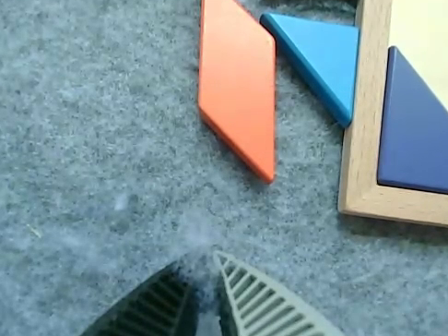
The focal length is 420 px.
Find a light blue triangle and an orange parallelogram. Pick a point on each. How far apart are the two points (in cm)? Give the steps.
Light blue triangle: at (321, 49), depth ≈ 13.9 cm
Orange parallelogram: at (237, 49), depth ≈ 13.7 cm
Difference in the image plane ≈ 2.8 cm
Depth difference = 13.9 - 13.7 = 0.2 cm
Total distance = √(difference in the image plane² + depth difference²) = √(2.8² + 0.2²) = 2.8 cm
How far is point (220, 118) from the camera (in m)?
0.133
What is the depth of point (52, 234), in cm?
13.5
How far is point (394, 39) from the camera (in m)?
0.145
